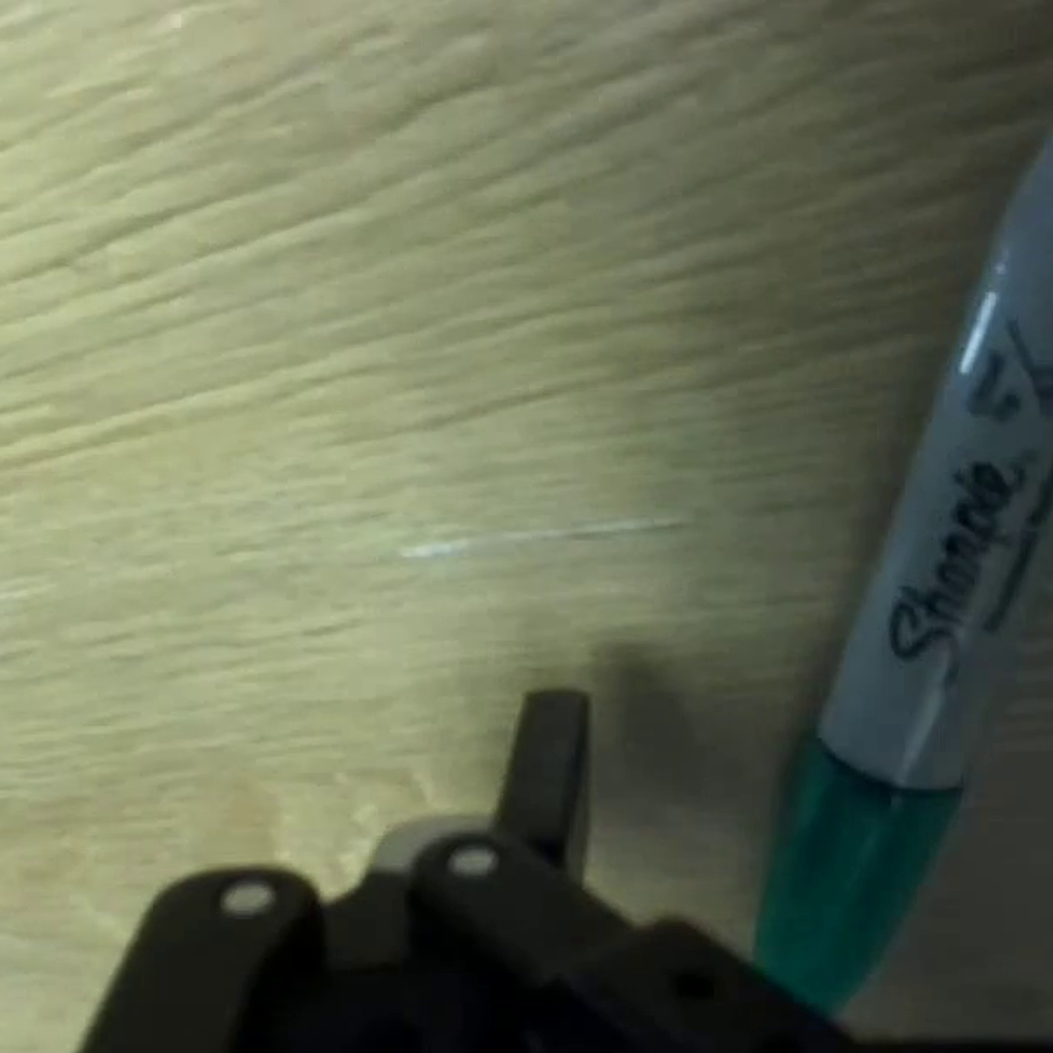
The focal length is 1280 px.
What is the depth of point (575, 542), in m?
0.179
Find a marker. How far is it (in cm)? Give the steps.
Location: (1052, 336)
Opposite edges: (890, 531), (1042, 587)
Size in the image = √((1042 − 890)² + (587 − 531)²) = 162 px
Physical size ≈ 2.0 cm
Depth = focal length × physical size / size in the image = 1280 × 2.0 / 162 = 15.8 cm
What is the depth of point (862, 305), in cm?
15.6
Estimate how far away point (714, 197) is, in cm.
15.2
